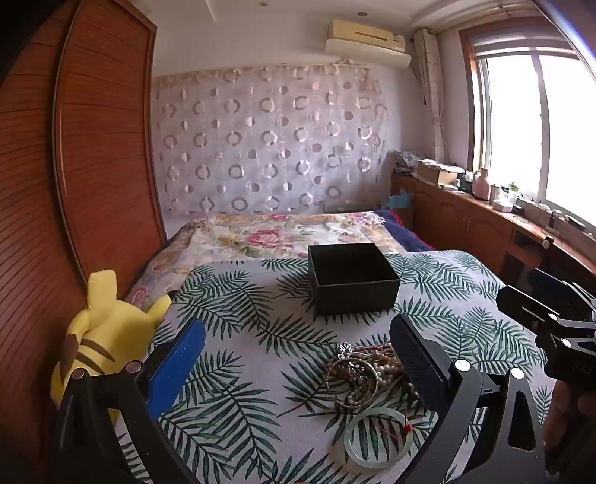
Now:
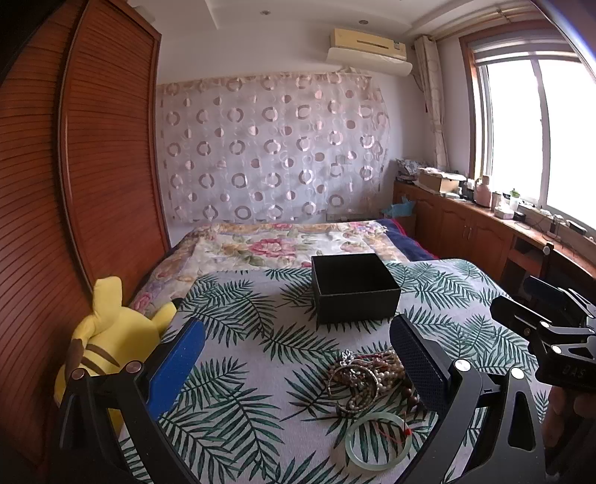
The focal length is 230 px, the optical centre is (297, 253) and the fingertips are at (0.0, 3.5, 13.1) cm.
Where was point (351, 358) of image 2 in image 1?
[349, 351]
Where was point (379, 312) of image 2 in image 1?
[378, 303]
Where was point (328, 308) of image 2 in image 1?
[326, 299]
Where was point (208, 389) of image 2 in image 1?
[202, 384]
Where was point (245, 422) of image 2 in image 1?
[240, 418]
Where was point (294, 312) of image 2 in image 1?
[291, 304]
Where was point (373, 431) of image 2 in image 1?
[373, 428]
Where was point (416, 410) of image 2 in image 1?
[417, 405]
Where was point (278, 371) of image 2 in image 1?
[274, 365]
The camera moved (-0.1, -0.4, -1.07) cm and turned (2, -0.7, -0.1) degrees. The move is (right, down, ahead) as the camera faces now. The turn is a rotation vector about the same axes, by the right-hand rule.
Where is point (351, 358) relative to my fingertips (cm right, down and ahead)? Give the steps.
Same point in image 1: (349, 351)
Lens distortion: small
Without the rotation = (349, 351) rotated by (-2, 0.7, 0.1) degrees = (353, 361)
Parallax in y = 361 − 358 = 3 px, too small to triangulate
Estimated depth ≈ 26.4 cm
Right of the camera ≈ 6.8 cm
Down from the camera ≈ 13.4 cm
Offset = (right, down, depth) − fingertips = (6.8, 13.4, 26.4) − (0.0, 3.5, 13.1) = (6.8, 9.9, 13.3) cm
Between the fingers? no
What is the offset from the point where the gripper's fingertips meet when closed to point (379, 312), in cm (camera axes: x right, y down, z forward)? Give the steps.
Same point in image 1: (378, 303)
Lens distortion: small
Without the rotation = (378, 303) rotated by (-2, 0.7, 0.1) degrees = (382, 312)
Parallax in x = 382 − 379 = 3 px, too small to triangulate
Estimated depth ≈ 33.3 cm
Right of the camera ≈ 12.7 cm
Down from the camera ≈ 9.1 cm
Offset = (right, down, depth) − fingertips = (12.7, 9.1, 33.3) − (0.0, 3.5, 13.1) = (12.7, 5.6, 20.2) cm
Between the fingers? no
